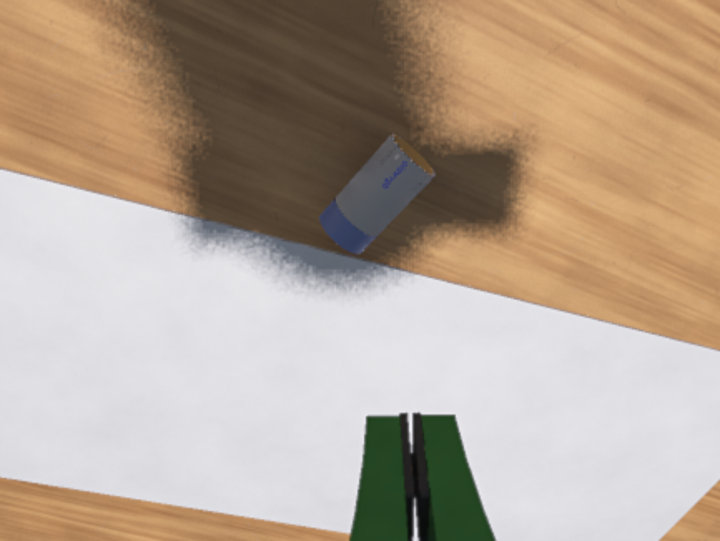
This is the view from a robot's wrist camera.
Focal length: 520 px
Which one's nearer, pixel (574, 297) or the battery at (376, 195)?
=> battery at (376, 195)
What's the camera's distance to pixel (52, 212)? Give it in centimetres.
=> 25.0
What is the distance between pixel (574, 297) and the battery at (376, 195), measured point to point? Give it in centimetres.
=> 13.2
